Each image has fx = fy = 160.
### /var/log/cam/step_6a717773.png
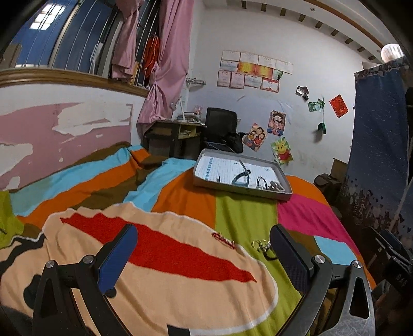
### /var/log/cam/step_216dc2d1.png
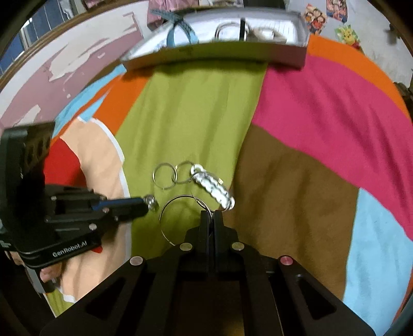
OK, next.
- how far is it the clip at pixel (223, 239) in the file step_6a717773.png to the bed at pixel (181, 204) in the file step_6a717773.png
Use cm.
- I get 16.8 centimeters.
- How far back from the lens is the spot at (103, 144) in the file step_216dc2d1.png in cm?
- Maybe 21.6 centimeters.
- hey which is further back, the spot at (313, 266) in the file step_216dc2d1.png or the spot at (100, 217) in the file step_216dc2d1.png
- Farther: the spot at (100, 217) in the file step_216dc2d1.png
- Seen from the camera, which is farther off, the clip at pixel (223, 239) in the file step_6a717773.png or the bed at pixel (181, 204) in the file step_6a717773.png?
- The bed lies farther out.
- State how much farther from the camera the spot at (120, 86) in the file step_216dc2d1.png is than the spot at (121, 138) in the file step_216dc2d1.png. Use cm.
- 6.7 centimeters, approximately.
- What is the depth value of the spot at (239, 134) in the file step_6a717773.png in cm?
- Looks like 206.3 centimeters.
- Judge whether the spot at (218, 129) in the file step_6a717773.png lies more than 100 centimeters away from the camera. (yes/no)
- Yes.
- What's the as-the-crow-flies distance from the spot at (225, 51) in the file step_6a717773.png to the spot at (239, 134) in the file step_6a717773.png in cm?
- Approximately 143.9 centimeters.
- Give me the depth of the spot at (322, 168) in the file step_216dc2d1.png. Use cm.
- About 12.9 centimeters from the camera.
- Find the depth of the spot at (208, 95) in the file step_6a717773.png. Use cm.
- It's 221.0 centimeters away.
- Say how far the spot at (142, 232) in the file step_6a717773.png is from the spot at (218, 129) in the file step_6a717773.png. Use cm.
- Straight line: 192.0 centimeters.
